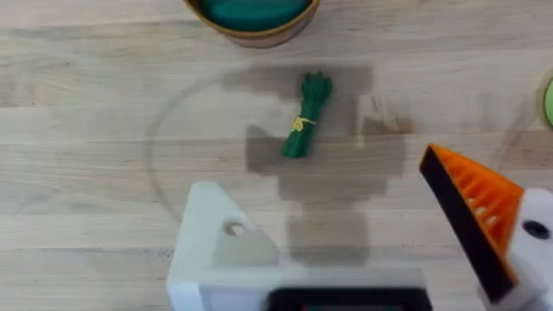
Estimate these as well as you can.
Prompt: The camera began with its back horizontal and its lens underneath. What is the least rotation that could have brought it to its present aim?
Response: 3 deg

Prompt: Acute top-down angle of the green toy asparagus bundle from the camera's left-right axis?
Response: 73 deg

